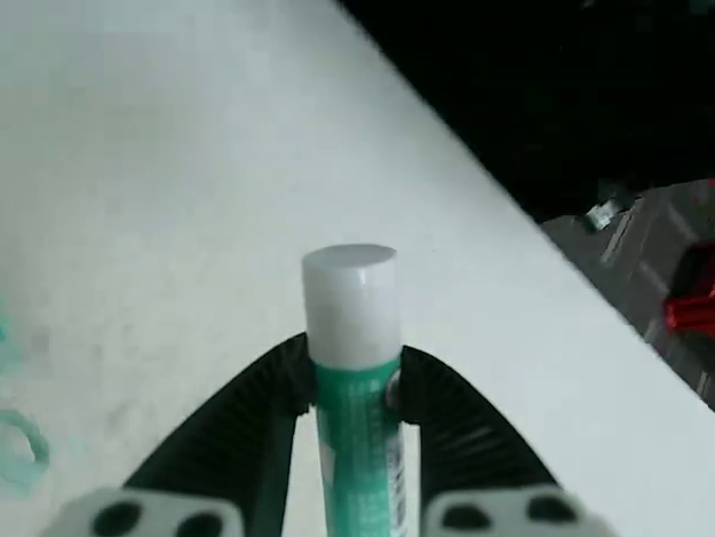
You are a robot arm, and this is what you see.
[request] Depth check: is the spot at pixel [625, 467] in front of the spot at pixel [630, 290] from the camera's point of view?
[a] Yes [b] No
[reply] a
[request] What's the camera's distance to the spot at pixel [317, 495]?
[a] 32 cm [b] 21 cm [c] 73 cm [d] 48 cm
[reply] a
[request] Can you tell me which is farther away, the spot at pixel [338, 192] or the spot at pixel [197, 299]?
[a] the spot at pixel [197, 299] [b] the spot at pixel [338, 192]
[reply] b
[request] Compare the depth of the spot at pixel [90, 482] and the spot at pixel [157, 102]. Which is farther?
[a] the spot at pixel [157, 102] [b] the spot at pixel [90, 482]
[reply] a
